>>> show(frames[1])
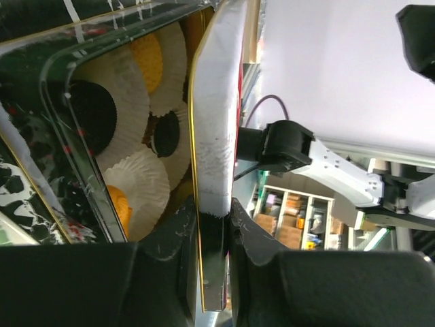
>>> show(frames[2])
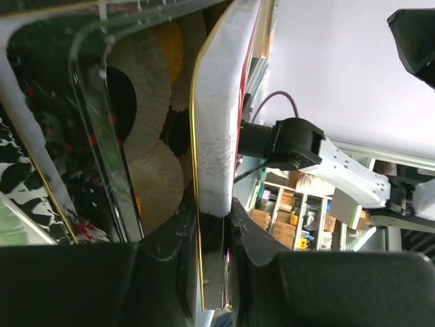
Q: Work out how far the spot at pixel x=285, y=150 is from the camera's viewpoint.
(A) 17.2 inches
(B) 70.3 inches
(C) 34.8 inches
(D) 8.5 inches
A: (A)
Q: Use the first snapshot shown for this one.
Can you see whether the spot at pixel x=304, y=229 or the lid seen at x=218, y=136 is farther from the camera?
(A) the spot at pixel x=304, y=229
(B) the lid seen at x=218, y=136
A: (A)
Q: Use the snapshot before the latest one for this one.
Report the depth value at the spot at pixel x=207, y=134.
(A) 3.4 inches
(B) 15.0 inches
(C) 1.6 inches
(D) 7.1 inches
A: (A)
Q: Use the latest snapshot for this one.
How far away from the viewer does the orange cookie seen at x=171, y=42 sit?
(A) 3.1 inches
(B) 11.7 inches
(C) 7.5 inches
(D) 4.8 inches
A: (C)
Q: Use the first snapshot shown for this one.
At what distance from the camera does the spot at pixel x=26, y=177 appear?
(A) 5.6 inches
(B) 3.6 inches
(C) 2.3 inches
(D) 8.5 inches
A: (A)
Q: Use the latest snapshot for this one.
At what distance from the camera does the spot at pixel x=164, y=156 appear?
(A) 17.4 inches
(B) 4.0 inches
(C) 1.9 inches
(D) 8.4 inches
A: (D)
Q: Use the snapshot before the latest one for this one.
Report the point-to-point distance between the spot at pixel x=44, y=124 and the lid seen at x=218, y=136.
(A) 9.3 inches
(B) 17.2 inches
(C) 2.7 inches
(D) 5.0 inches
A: (C)
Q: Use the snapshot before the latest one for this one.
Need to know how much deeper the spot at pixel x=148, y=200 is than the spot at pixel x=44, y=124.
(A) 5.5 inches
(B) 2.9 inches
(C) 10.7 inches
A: (A)
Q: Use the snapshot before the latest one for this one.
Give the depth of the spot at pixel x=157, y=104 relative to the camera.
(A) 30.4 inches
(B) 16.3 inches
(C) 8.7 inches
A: (C)
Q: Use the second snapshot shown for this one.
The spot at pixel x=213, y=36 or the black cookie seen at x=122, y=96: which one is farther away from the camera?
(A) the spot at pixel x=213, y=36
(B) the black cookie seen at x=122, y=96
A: (B)
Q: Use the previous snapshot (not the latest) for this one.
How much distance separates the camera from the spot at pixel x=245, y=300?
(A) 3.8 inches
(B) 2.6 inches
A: (B)
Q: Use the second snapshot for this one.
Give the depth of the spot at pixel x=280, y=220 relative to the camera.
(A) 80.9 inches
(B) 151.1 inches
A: (B)
